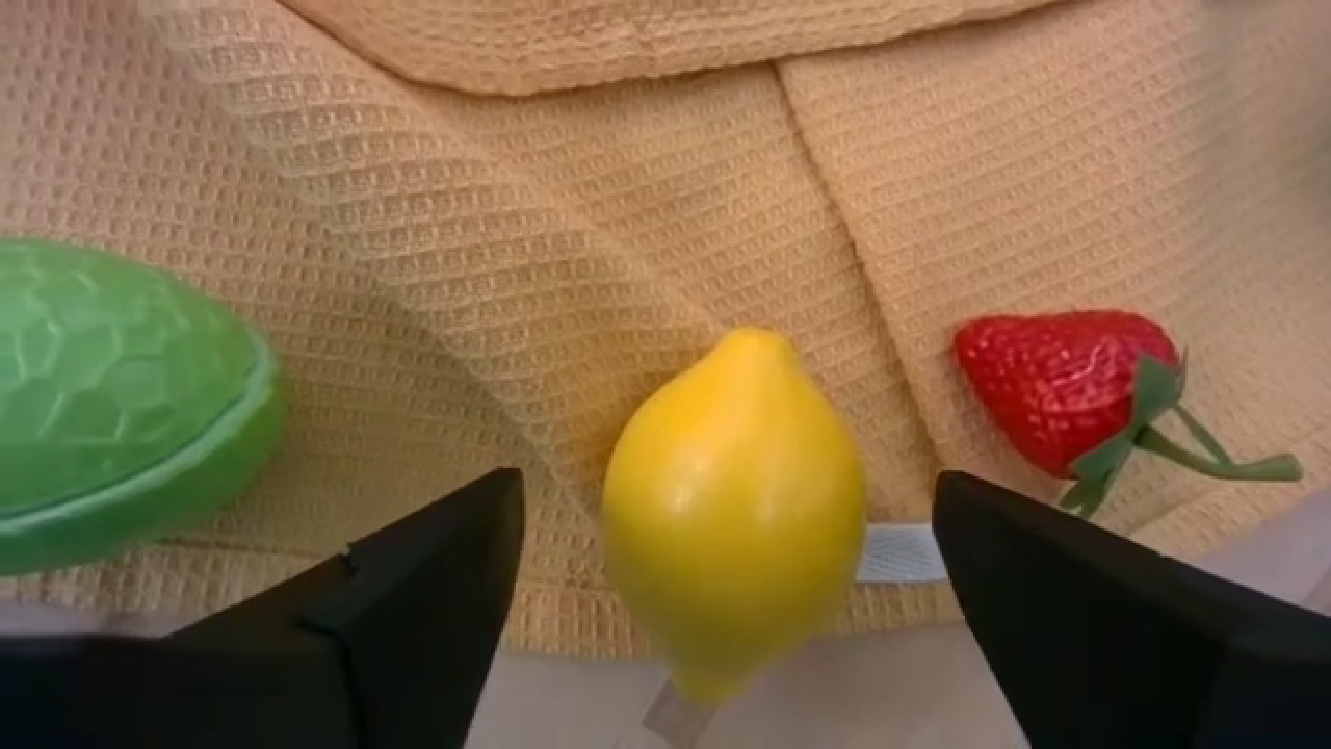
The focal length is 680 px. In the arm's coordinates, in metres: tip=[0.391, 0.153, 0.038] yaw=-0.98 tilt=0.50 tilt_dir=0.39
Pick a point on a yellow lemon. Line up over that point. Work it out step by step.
Yellow lemon: pixel (733, 506)
Spot straight below the gripper: (733, 499)
Gap right in the image ≈ -0.002 m
Gap up in the image ≈ -0.001 m
Image right, in the arm's axes = (cos(yaw), sin(yaw)) = (cos(-0.98), sin(-0.98)) = (0.557, -0.830)
Image up, in the arm's axes = (-sin(yaw), cos(yaw)) = (0.830, 0.557)
Move = gap right × image right + gap up × image up = -0.002 × (0.557, -0.830) + (-0.001) × (0.830, 0.557) = (-0.002, 0.001) m
New position = tip + move = (0.391, 0.153) + (-0.002, 0.001) = (0.389, 0.154) m
Distance to move = √((-0.002)² + 0.001²) = 0.002 m
Lined up already (within 0.02 m)? 0.002 < 0.02, so yes
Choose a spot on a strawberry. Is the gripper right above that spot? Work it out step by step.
Strawberry: pixel (1072, 390)
Spot straight below the gripper: (733, 499)
Gap right in the image ≈ 0.059 m
Gap up in the image ≈ 0.018 m
Image right, in the arm's axes = (cos(yaw), sin(yaw)) = (cos(-0.98), sin(-0.98)) = (0.557, -0.830)
Image up, in the arm's axes = (-sin(yaw), cos(yaw)) = (0.830, 0.557)
Move = gap right × image right + gap up × image up = 0.059 × (0.557, -0.830) + 0.018 × (0.830, 0.557) = (0.048, -0.039) m
New position = tip + move = (0.391, 0.153) + (0.048, -0.039) = (0.439, 0.114) m
Distance to move = √(0.048² + (-0.039)²) = 0.062 m
Lined up (within 0.02 m)? 0.062 ≥ 0.02, so no
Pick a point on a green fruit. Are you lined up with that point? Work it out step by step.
Green fruit: pixel (115, 425)
Spot straight below the gripper: (733, 499)
Gap right in the image ≈ -0.085 m
Gap up in the image ≈ 0.010 m
Image right, in the arm's axes = (cos(yaw), sin(yaw)) = (cos(-0.98), sin(-0.98)) = (0.557, -0.830)
Image up, in the arm's axes = (-sin(yaw), cos(yaw)) = (0.830, 0.557)
Move = gap right × image right + gap up × image up = -0.085 × (0.557, -0.830) + 0.010 × (0.830, 0.557) = (-0.039, 0.076) m
New position = tip + move = (0.391, 0.153) + (-0.039, 0.076) = (0.352, 0.229) m
Distance to move = √((-0.039)² + 0.076²) = 0.085 m
Lined up (within 0.02 m)? 0.085 ≥ 0.02, so no
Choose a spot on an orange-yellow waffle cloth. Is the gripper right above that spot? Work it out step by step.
Orange-yellow waffle cloth: pixel (520, 248)
Spot straight below the gripper: (733, 499)
Gap right in the image ≈ -0.035 m
Gap up in the image ≈ 0.040 m
Image right, in the arm's axes = (cos(yaw), sin(yaw)) = (cos(-0.98), sin(-0.98)) = (0.557, -0.830)
Image up, in the arm's axes = (-sin(yaw), cos(yaw)) = (0.830, 0.557)
Move = gap right × image right + gap up × image up = -0.035 × (0.557, -0.830) + 0.040 × (0.830, 0.557) = (0.014, 0.051) m
New position = tip + move = (0.391, 0.153) + (0.014, 0.051) = (0.405, 0.204) m
Distance to move = √(0.014² + 0.051²) = 0.053 m
Lined up (within 0.02 m)? 0.053 ≥ 0.02, so no
